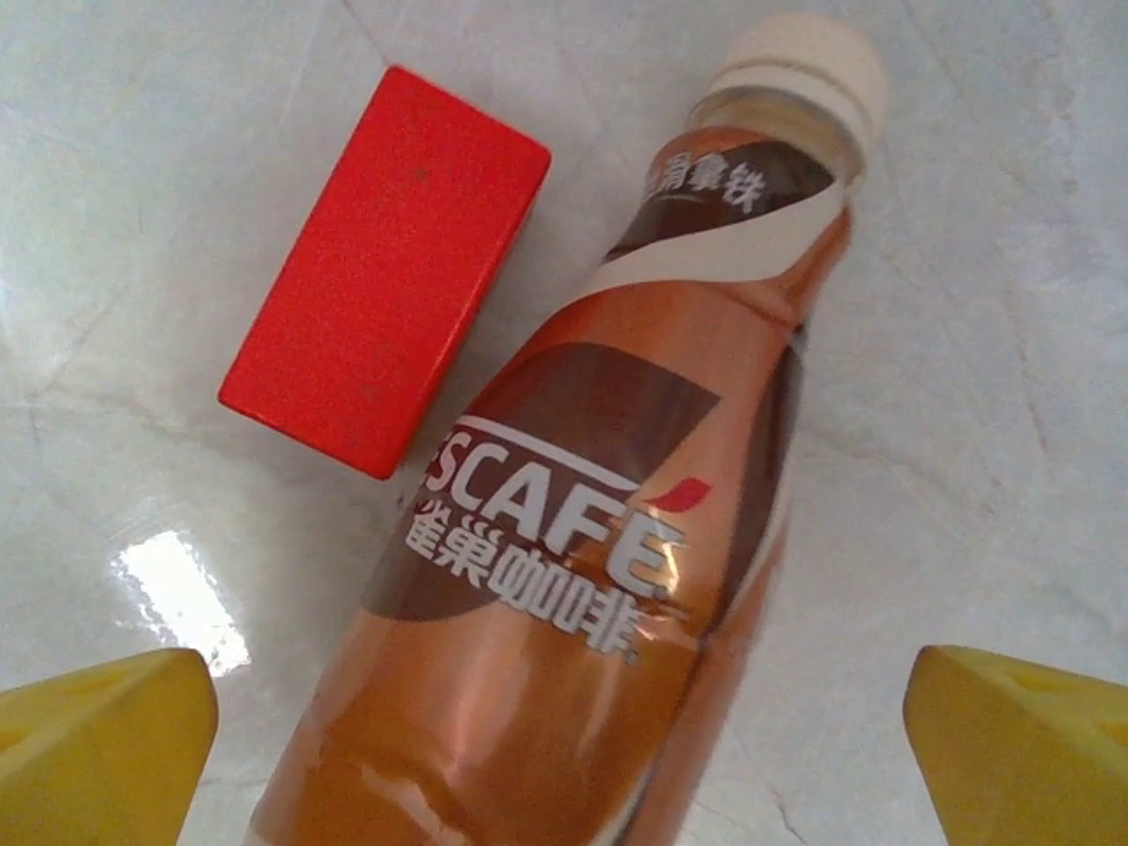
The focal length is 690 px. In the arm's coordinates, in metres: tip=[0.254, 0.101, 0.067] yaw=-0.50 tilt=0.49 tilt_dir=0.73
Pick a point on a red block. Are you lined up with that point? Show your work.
Red block: at (388, 265)
Going straight down, the gripper lands at: (559, 687)
Gap right in the image ~ -0.022 m
Gap up in the image ~ 0.060 m
Image right, in the arm's axes = (cos(yaw), sin(yaw)) = (cos(-0.50), sin(-0.50)) = (0.878, -0.479)
Image up, in the arm's axes = (-sin(yaw), cos(yaw)) = (0.479, 0.878)
Move = gap right * image right + gap up * image up = -0.022 * (0.878, -0.479) + 0.060 * (0.479, 0.878) = (0.009, 0.063) m
New position = tip + move = (0.254, 0.101) + (0.009, 0.063) = (0.263, 0.164) m
Distance to move = sqrt(0.009**2 + 0.063**2) = 0.064 m
Lined up (within 0.02 m)? 0.064 >= 0.02, so no
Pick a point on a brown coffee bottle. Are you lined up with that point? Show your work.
Brown coffee bottle: at (600, 529)
Going straight down, the gripper lands at: (559, 687)
Gap right in the image ~ 0.004 m
Gap up in the image ~ 0.022 m
Image right, in the arm's axes = (cos(yaw), sin(yaw)) = (cos(-0.50), sin(-0.50)) = (0.878, -0.479)
Image up, in the arm's axes = (-sin(yaw), cos(yaw)) = (0.479, 0.878)
Move = gap right * image right + gap up * image up = 0.004 * (0.878, -0.479) + 0.022 * (0.479, 0.878) = (0.014, 0.017) m
New position = tip + move = (0.254, 0.101) + (0.014, 0.017) = (0.268, 0.118) m
Distance to move = sqrt(0.014**2 + 0.017**2) = 0.022 m
Lined up (within 0.02 m)? 0.022 >= 0.02, so no
